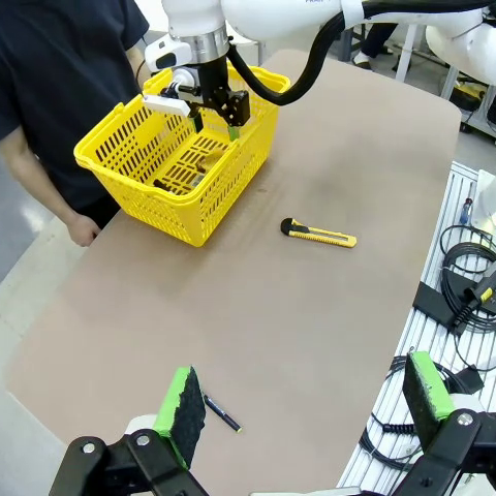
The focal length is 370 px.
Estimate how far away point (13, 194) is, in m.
1.87
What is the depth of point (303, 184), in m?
0.77
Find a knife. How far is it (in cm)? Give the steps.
Pixel: (318, 235)
Edge pixels: (280, 225), (355, 243)
Size in pixels = √((355 - 280)² + (243 - 225)²) = 77 px
Physical size ≈ 14.5 cm
Distance from the camera = focal length × physical size / size in pixels = 370 × 14.5 / 77 = 69.7 cm
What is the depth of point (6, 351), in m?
1.39
